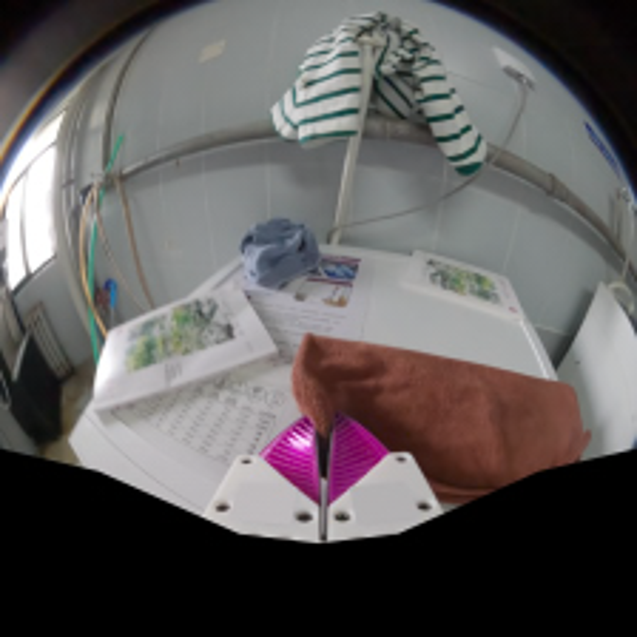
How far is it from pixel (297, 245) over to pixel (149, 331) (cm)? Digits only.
29.7
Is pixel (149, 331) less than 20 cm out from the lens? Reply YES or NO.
NO
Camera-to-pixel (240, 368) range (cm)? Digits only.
25.0
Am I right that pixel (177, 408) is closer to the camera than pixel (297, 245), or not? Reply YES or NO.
YES
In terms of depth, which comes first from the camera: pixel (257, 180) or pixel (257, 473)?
pixel (257, 473)
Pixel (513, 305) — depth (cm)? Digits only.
34.9
